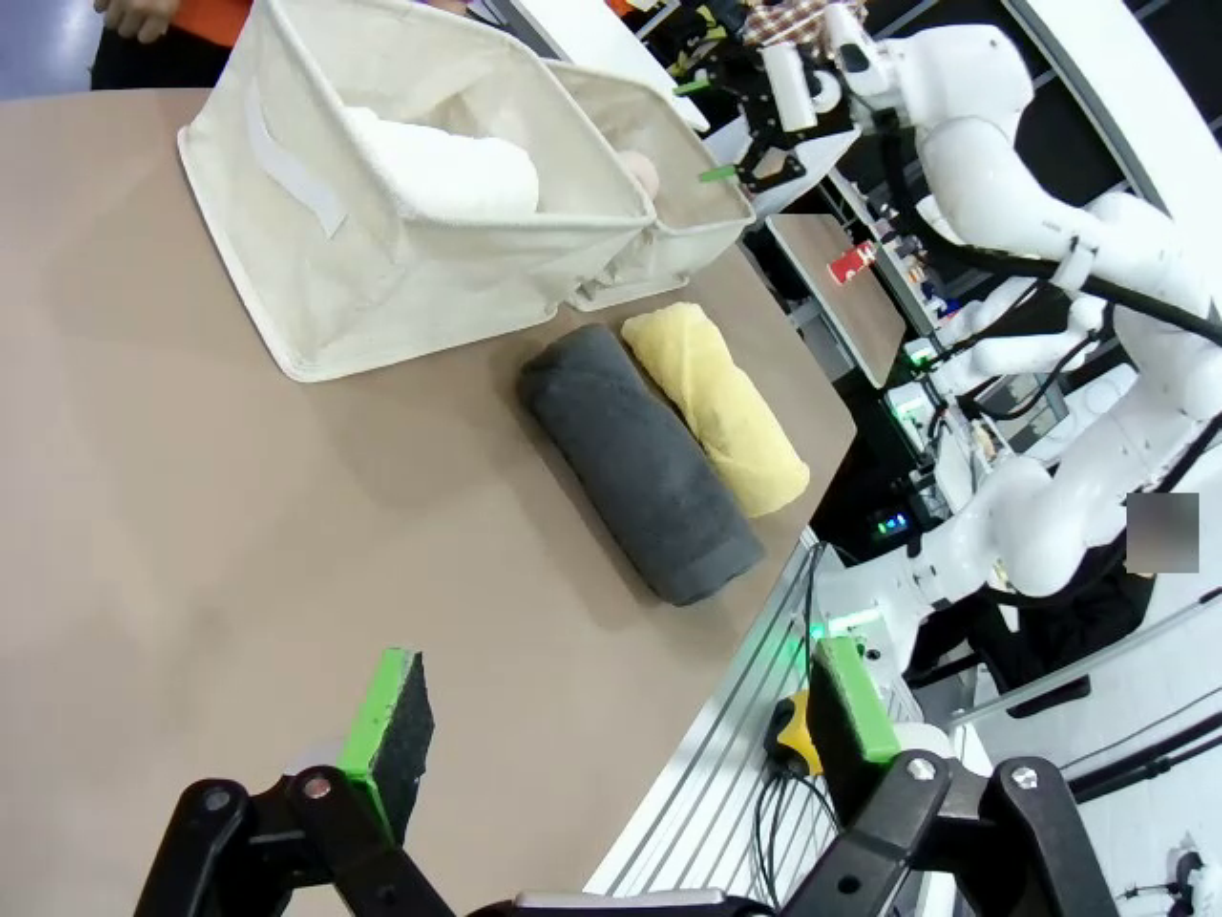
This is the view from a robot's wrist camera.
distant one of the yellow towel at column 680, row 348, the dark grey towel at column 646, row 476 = The yellow towel
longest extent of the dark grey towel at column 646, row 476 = 20.5 cm
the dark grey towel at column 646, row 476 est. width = 8.2 cm
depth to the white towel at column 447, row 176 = 44.0 cm
